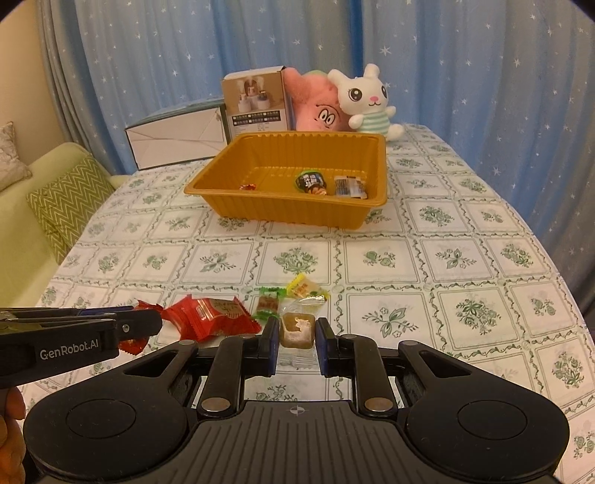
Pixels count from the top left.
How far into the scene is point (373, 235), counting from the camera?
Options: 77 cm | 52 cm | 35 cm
35 cm
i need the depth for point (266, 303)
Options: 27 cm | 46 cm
27 cm
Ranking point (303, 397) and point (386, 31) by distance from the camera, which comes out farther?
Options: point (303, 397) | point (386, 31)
point (386, 31)
